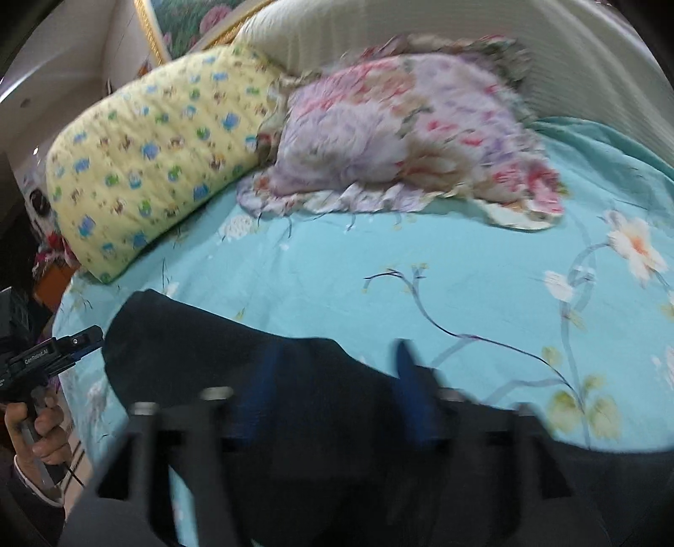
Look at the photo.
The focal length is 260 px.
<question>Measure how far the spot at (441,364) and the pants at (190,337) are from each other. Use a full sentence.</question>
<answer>The segment joining the spot at (441,364) and the pants at (190,337) has a length of 22 cm.</answer>
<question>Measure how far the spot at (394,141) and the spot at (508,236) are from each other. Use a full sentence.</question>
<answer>The segment joining the spot at (394,141) and the spot at (508,236) has a length of 17 cm.</answer>
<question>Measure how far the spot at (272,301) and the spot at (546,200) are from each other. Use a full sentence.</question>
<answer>The segment joining the spot at (272,301) and the spot at (546,200) has a length of 35 cm.</answer>
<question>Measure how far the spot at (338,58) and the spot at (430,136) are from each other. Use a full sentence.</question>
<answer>The segment joining the spot at (338,58) and the spot at (430,136) has a length of 25 cm.</answer>
